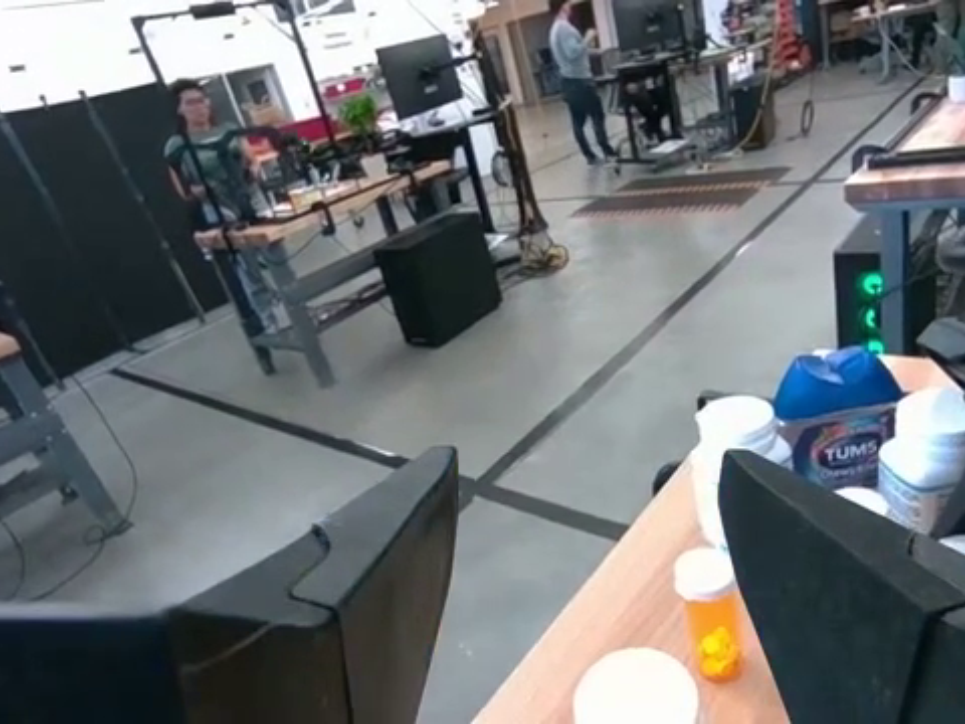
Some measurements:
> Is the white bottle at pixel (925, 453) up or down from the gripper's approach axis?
In gripper coordinates, the vertical direction toward the white bottle at pixel (925, 453) is down.
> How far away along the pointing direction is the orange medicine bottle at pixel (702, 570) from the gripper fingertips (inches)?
5.8 in more.
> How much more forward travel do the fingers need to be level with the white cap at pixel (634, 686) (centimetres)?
8.7 cm or so.
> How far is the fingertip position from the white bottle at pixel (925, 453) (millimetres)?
approx 270 mm
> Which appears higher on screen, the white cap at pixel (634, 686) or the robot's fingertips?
The robot's fingertips are higher in the image.
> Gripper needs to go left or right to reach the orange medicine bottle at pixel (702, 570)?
My answer: right.
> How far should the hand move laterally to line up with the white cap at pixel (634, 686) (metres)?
My estimate is 0.023 m right.
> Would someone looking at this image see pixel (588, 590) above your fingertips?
No.
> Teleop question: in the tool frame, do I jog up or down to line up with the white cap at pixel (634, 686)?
For pointing at the white cap at pixel (634, 686), the required vertical shift in the end effector's frame is down.
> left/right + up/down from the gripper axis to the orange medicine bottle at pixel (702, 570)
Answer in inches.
The gripper should go 2.4 in right and 5.1 in down.
